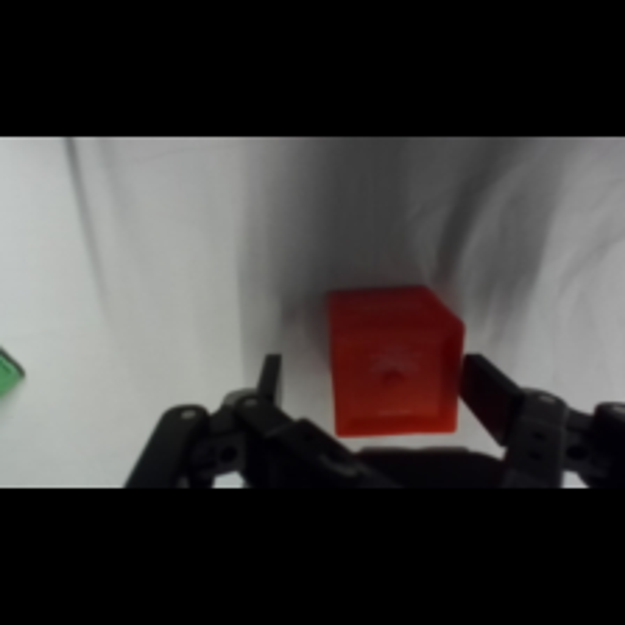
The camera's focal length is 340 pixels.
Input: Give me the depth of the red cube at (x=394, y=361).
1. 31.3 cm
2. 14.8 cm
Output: 2
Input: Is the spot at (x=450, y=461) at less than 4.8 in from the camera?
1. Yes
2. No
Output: 1
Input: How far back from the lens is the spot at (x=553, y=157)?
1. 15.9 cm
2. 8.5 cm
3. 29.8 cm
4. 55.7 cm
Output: 1
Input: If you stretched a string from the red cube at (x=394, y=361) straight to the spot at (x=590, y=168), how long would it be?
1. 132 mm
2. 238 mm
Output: 1
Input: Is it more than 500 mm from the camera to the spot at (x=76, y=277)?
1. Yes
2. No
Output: 2
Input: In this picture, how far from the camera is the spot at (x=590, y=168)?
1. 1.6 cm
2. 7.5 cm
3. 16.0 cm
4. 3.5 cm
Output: 3
